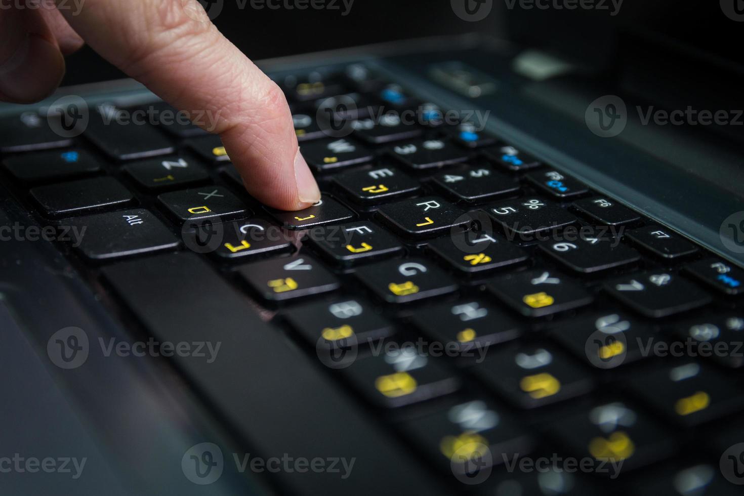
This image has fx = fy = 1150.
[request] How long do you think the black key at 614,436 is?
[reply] I'd guess 1.6 centimeters.
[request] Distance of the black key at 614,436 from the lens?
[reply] About 14.6 centimeters from the camera.
